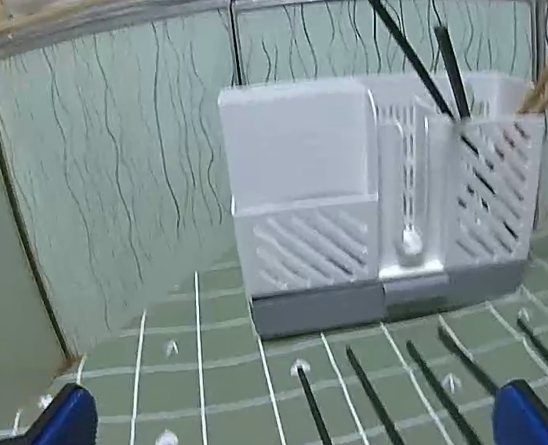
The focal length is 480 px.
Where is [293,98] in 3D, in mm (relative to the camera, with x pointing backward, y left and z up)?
(-327, -13, 86)

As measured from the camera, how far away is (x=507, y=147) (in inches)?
12.72

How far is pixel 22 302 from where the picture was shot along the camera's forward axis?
32.12 inches

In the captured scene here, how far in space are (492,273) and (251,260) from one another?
0.198 m

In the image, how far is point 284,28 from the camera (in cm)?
65.4

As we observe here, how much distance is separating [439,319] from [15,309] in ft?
2.459

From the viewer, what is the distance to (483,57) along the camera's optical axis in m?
0.636

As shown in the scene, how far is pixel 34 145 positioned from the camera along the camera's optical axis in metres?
0.756

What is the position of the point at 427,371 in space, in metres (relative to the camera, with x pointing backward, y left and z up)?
(-0.312, -0.107, -0.103)

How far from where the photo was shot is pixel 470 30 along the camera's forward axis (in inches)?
24.54

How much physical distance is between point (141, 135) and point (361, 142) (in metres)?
0.494

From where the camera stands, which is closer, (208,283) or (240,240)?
(240,240)

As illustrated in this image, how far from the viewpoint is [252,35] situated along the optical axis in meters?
0.662

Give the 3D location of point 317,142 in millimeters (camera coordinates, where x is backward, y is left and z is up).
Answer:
(-336, -31, 56)

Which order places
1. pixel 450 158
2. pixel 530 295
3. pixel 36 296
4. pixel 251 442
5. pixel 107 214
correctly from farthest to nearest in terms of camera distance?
pixel 36 296, pixel 107 214, pixel 530 295, pixel 450 158, pixel 251 442

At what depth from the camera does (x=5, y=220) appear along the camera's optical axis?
788 millimetres

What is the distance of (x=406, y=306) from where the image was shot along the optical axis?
14.48 inches

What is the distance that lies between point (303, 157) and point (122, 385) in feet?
0.703

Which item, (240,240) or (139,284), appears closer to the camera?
(240,240)

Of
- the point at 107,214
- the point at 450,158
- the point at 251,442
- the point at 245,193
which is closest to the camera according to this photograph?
the point at 251,442

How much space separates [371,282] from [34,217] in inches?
27.24

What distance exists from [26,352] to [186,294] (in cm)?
55.7

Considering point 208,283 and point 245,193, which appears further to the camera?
point 208,283
